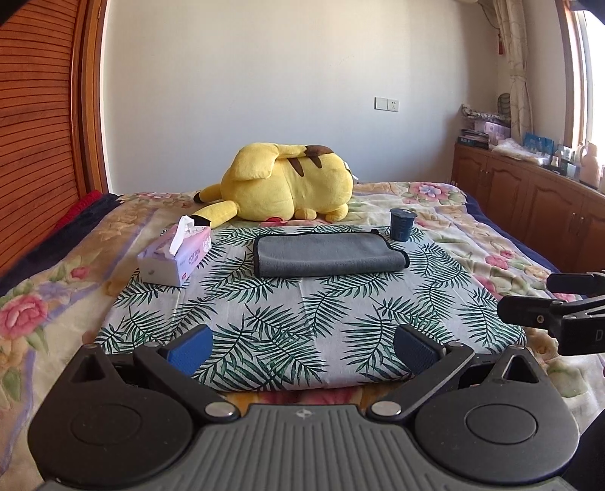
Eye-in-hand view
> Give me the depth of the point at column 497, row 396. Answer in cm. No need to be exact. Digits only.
6
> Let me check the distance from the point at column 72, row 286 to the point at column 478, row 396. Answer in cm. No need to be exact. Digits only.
61
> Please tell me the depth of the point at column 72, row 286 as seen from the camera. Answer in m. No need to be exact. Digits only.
0.41
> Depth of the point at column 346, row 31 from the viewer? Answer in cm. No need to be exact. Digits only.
131
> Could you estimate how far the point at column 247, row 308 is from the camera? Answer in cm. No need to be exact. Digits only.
41
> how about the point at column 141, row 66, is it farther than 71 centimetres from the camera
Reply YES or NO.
YES
